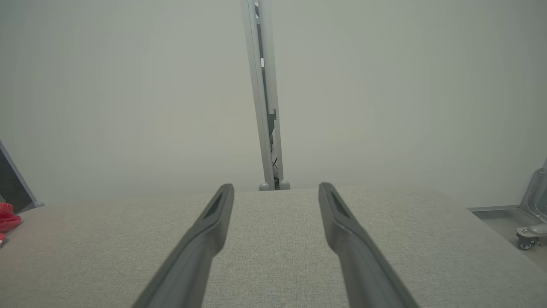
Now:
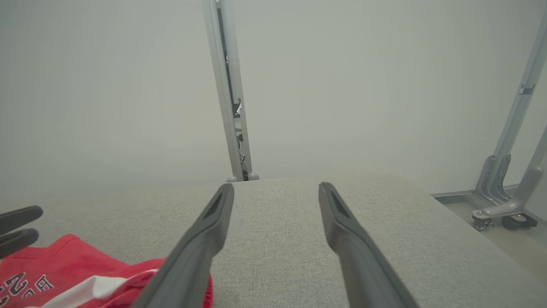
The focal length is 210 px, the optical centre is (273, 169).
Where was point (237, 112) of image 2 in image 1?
[273, 122]
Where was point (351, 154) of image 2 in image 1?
[385, 163]
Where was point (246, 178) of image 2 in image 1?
[277, 185]
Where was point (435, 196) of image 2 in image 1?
[473, 210]
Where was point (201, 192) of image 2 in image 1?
[241, 199]
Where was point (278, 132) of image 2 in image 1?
[311, 141]
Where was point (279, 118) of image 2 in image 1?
[312, 127]
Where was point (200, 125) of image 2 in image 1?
[236, 134]
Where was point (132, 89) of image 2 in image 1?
[177, 100]
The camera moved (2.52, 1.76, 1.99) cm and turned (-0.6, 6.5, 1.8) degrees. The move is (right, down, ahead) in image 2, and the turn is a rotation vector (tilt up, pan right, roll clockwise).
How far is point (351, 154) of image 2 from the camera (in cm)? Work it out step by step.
Same point in image 1: (385, 163)
Lens distortion: small
Without the rotation = (385, 163) rotated by (0.6, -6.5, -1.8) degrees = (356, 158)
Parallax in x = 356 - 351 = 5 px, too small to triangulate
Estimated depth: about 75.8 cm
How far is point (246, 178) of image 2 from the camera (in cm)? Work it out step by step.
Same point in image 1: (277, 185)
Lens distortion: small
Without the rotation = (277, 185) rotated by (0.6, -6.5, -1.8) degrees = (254, 183)
Parallax in x = 254 - 246 = 8 px, too small to triangulate
Estimated depth: about 78.3 cm
